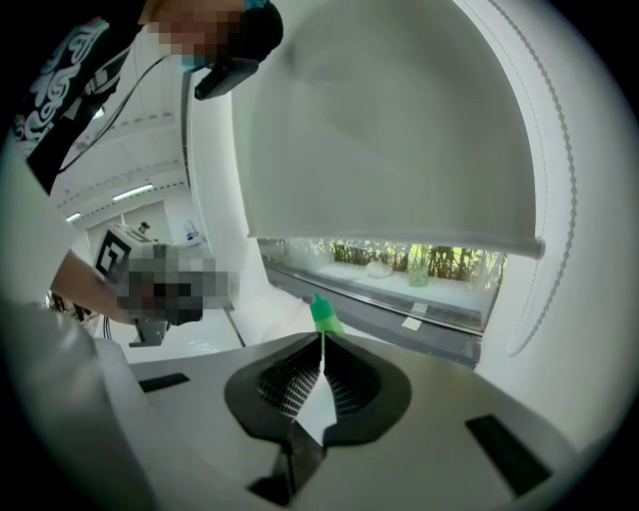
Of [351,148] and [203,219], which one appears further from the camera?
[203,219]

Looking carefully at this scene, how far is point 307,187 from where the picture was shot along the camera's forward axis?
296 millimetres

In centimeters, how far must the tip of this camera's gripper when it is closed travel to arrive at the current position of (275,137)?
42.2

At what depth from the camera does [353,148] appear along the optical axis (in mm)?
197

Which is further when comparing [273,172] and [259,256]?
[259,256]

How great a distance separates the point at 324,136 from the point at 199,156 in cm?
63.2

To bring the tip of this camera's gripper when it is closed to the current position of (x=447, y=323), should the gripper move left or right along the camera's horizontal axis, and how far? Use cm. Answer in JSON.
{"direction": "right", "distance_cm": 32.6}

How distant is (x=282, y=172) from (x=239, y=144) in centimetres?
37.7

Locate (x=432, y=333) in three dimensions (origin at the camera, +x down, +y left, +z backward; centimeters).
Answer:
(19.0, -26.7, -28.7)

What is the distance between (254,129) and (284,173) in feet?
0.795

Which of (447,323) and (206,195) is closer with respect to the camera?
(447,323)

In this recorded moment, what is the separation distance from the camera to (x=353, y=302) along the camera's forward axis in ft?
1.622

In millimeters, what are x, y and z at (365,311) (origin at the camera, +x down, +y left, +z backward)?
(178, -140, -441)

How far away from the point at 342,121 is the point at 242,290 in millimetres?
754

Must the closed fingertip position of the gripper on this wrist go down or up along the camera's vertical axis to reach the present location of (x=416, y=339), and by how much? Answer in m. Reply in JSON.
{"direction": "down", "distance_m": 0.148}

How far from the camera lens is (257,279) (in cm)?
71.6

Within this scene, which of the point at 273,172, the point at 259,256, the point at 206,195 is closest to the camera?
the point at 273,172

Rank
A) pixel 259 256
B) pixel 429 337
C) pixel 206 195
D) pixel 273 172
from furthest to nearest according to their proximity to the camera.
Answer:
pixel 259 256
pixel 206 195
pixel 273 172
pixel 429 337

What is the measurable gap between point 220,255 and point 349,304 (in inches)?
23.13

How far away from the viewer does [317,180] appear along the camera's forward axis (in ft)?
0.888

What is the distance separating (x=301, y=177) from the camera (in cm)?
29.9

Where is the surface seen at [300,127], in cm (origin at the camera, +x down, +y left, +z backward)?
(-26.0, 4.2, -25.3)

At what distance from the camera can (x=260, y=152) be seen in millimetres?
386

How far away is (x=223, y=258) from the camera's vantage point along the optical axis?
2.019ft

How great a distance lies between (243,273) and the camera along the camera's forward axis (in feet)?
2.214

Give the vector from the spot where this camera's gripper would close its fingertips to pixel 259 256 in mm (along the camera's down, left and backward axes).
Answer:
(-41, 296, -602)

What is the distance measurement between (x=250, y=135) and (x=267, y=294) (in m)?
0.670
